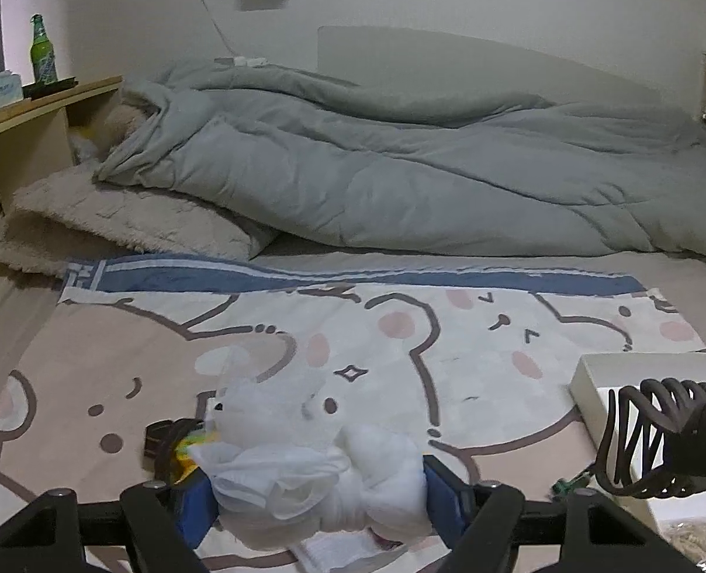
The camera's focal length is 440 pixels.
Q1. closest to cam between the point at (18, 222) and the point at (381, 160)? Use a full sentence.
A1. Weighing the point at (18, 222) against the point at (381, 160) for camera distance, the nearer is the point at (18, 222).

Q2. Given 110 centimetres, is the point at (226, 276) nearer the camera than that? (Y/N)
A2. Y.

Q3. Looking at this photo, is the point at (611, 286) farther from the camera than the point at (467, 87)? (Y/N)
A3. N.

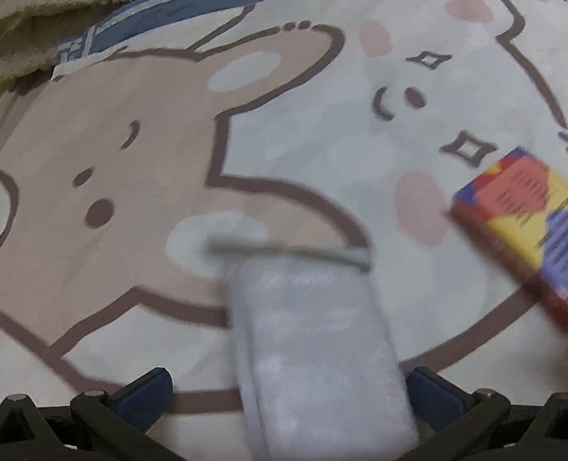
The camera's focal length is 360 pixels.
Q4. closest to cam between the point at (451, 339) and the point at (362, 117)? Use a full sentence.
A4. Weighing the point at (451, 339) against the point at (362, 117) for camera distance, the nearer is the point at (451, 339).

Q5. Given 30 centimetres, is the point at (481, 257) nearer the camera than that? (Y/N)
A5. Y.

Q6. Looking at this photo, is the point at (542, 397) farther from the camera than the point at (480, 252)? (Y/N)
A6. N.

